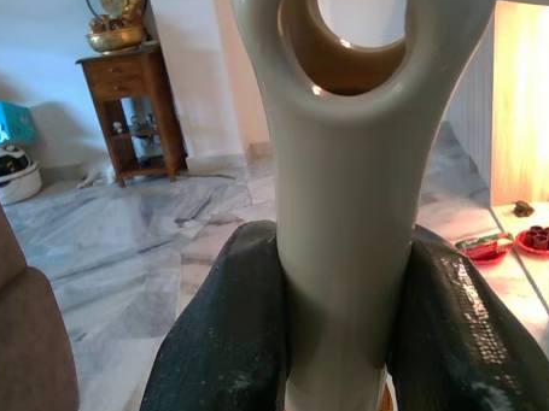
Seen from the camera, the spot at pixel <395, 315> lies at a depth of 81 millimetres.
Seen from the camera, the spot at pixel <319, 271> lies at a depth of 73 millimetres.
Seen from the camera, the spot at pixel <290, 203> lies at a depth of 72 millimetres.
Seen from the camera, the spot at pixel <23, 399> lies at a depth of 874 millimetres.
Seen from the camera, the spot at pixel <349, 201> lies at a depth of 65 millimetres.
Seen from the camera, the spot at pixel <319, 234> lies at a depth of 69 millimetres.
